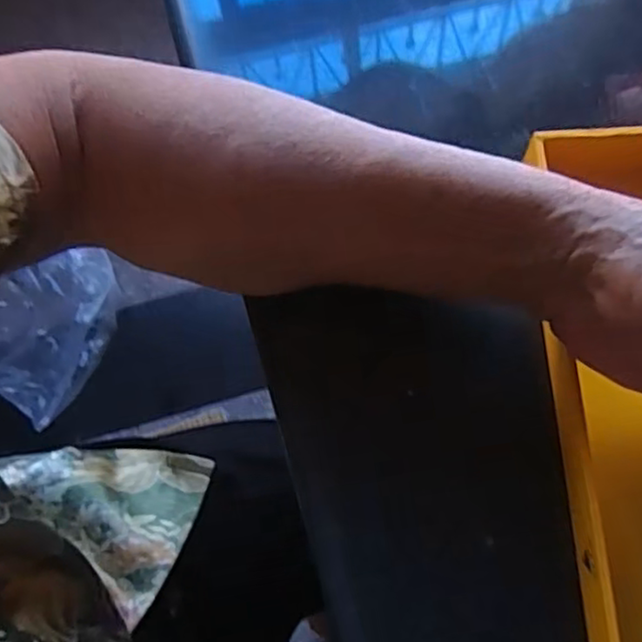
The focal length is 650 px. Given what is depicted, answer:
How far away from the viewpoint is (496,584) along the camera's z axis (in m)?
0.237

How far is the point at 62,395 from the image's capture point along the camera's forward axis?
103.3 centimetres

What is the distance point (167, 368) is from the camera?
1.088 meters

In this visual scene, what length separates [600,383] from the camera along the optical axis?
0.756 feet

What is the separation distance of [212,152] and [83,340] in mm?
929

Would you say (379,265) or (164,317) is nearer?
(379,265)

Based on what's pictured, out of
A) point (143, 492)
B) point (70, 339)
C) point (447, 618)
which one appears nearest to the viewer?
point (447, 618)

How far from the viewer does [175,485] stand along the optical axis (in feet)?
1.543

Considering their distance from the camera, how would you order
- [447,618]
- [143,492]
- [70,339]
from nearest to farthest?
[447,618], [143,492], [70,339]

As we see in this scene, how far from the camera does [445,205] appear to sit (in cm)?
22.2

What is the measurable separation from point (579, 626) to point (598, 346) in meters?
0.103

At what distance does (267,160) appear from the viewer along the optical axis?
0.239 m

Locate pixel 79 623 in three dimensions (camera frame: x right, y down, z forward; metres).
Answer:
(-0.101, 0.127, 0.271)

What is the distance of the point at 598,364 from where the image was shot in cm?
22.7

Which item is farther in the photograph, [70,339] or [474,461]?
[70,339]

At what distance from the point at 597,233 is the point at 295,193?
105 mm

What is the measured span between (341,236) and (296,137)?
3.8 centimetres

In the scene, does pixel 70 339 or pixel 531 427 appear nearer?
pixel 531 427

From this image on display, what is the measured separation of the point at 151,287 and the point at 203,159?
3.012 feet

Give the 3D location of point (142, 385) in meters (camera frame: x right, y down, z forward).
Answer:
(-0.290, 0.107, 1.075)

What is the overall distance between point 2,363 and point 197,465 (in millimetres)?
743

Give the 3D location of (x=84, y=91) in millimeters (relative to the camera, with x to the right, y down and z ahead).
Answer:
(-87, -85, 254)

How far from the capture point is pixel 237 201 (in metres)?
0.245
